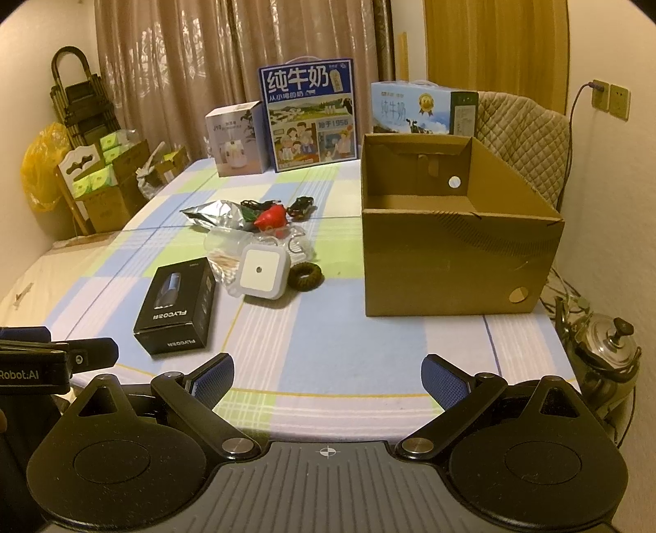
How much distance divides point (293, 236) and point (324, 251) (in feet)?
0.17

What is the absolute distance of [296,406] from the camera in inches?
10.48

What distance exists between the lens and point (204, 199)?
670mm

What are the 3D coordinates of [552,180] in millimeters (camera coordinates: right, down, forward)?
(733, -338, 761)

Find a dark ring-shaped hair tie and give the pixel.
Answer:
(304, 277)

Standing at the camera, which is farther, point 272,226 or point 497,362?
point 272,226

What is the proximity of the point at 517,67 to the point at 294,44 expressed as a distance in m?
1.19

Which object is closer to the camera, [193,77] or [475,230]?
[475,230]

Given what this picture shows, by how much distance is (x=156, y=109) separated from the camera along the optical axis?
150.1 centimetres

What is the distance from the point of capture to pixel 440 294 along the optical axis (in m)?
0.31

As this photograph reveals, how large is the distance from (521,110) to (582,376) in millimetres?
745

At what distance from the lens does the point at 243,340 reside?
0.33 metres

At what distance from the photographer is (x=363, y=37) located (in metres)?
1.19

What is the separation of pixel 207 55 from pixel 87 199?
1.03 m

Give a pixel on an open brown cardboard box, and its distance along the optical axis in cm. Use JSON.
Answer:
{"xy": [459, 250], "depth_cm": 27.3}

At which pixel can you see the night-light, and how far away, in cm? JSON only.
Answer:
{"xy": [263, 273], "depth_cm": 36.6}

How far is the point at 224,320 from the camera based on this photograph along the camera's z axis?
0.36 m

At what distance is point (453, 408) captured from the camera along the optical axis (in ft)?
0.23

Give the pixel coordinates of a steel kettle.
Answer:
(607, 345)

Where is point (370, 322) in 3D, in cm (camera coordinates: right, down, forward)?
(4.8, 4.3, 33.8)

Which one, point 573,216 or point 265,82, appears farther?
point 573,216

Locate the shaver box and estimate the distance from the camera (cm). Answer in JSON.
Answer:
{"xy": [176, 308], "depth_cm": 31.5}
